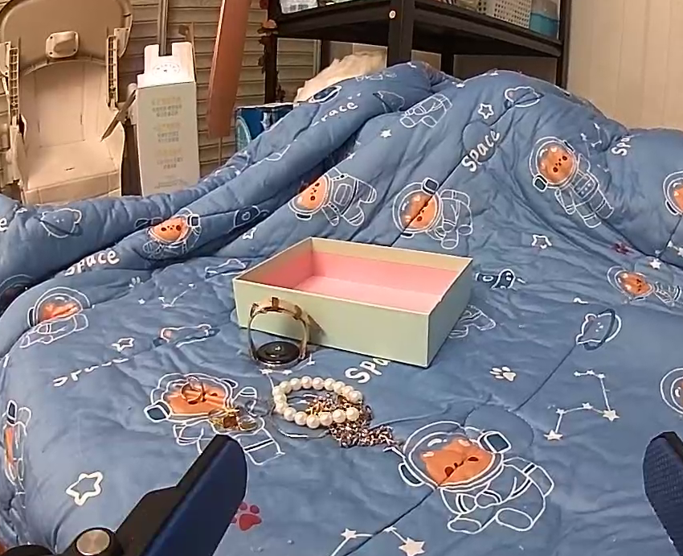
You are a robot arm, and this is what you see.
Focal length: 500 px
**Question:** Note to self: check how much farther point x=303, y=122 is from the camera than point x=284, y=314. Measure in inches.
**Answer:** 12.4

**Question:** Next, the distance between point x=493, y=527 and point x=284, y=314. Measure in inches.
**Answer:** 10.8

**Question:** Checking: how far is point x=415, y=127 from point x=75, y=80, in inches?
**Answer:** 52.3

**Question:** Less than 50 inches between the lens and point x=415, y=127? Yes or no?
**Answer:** yes

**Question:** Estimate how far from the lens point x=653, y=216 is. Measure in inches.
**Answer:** 21.4

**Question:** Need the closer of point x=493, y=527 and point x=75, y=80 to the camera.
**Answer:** point x=493, y=527

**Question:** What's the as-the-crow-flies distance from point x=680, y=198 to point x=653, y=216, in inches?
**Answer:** 1.8

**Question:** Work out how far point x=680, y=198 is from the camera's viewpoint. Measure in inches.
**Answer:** 20.7

